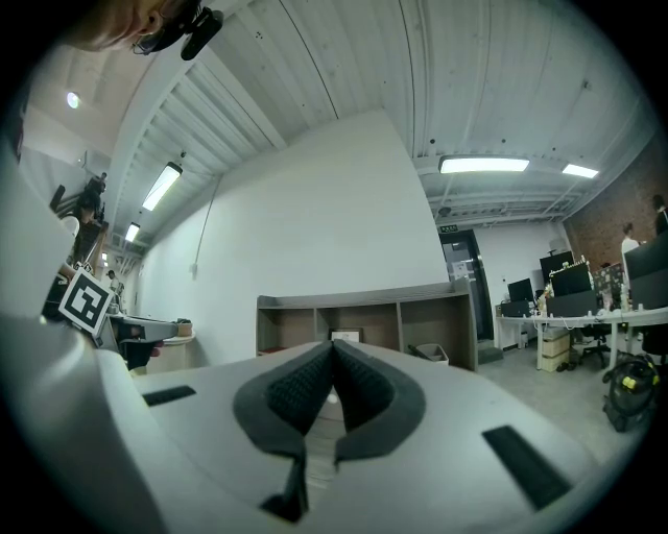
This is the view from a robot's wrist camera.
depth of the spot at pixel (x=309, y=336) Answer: Roughly 70.0 centimeters.
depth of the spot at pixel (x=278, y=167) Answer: Roughly 115.6 centimeters.
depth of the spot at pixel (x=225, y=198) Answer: Roughly 132.6 centimeters.
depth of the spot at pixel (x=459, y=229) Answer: Roughly 288.5 centimeters.
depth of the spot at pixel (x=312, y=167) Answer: Roughly 101.3 centimeters.
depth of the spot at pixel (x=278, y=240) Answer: Roughly 92.5 centimeters.
